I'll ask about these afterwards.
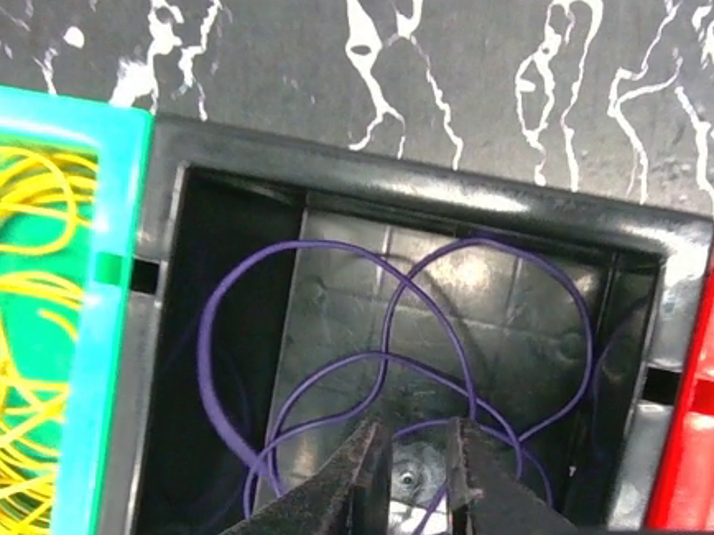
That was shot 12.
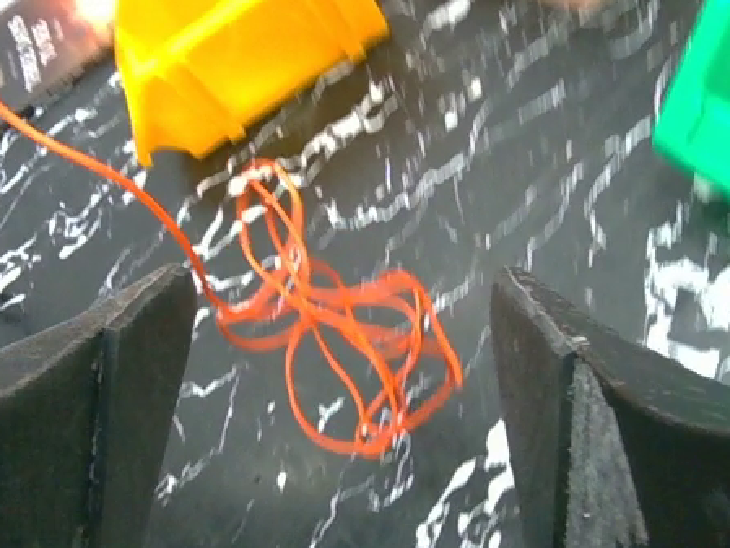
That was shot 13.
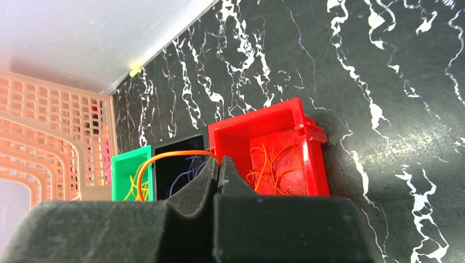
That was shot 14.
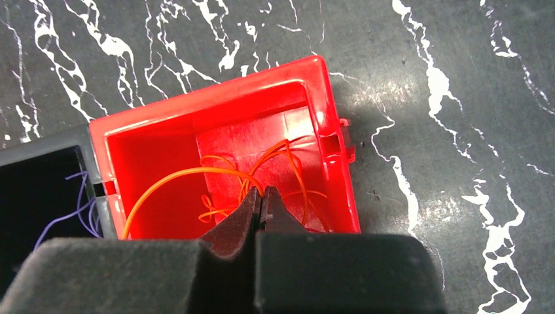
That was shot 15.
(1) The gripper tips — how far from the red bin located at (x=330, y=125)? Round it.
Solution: 6 centimetres
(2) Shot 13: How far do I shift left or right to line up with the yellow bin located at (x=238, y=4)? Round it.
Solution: 6 centimetres to the left
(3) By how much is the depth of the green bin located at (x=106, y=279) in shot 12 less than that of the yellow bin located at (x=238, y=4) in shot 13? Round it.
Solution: 22 centimetres
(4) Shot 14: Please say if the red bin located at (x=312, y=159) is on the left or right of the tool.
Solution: Right
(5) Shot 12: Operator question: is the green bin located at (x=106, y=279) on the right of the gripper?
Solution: No
